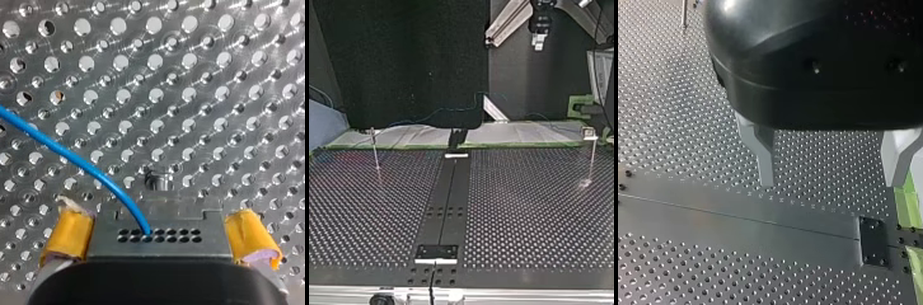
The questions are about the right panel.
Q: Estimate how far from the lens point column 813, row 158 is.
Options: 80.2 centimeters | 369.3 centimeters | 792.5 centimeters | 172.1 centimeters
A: 80.2 centimeters
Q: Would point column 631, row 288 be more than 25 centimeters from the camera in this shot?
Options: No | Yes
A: Yes
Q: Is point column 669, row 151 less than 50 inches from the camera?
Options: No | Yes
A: Yes
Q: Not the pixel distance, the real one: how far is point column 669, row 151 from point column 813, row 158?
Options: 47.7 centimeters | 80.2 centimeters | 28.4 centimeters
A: 28.4 centimeters
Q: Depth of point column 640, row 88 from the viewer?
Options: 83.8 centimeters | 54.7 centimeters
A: 83.8 centimeters
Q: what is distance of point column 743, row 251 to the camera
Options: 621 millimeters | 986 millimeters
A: 621 millimeters
